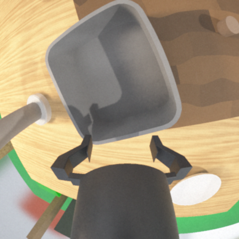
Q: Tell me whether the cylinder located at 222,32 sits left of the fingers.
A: No
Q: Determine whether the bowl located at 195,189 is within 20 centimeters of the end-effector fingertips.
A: No
